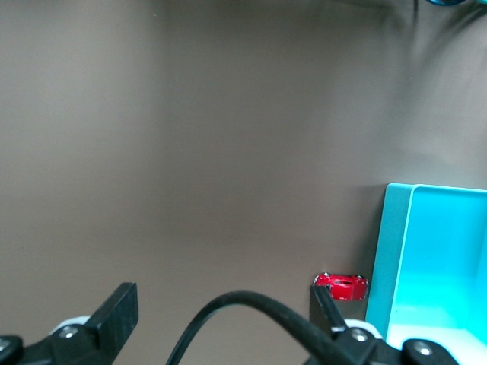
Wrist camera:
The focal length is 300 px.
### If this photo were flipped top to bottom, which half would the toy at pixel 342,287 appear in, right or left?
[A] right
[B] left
A

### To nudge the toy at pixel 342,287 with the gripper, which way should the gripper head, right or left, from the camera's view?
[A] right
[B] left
A

